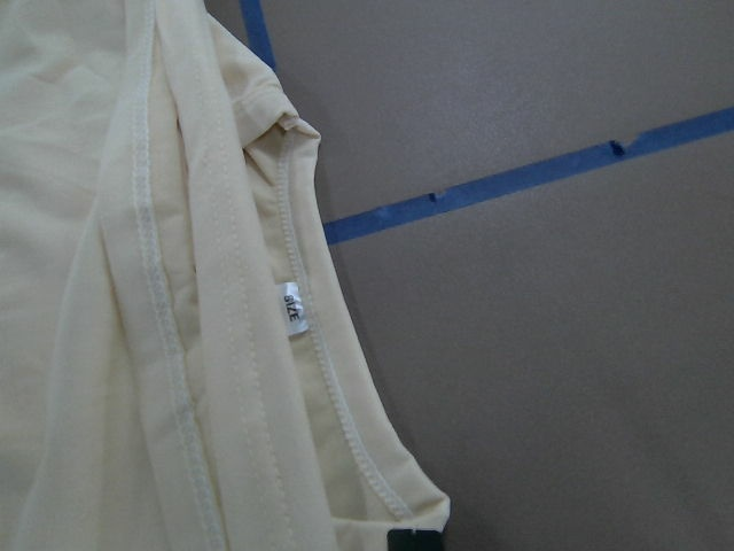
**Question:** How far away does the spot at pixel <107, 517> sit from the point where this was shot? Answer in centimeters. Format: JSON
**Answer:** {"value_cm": 17.3}

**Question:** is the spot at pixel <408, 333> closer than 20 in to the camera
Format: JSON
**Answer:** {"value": true}

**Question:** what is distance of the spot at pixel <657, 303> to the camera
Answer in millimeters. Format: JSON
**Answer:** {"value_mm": 184}

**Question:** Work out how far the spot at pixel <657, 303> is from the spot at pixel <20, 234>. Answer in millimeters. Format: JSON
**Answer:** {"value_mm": 256}

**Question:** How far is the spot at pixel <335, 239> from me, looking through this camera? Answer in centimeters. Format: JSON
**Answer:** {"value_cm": 21.1}

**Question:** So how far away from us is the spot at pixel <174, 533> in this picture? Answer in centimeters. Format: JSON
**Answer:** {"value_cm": 16.6}

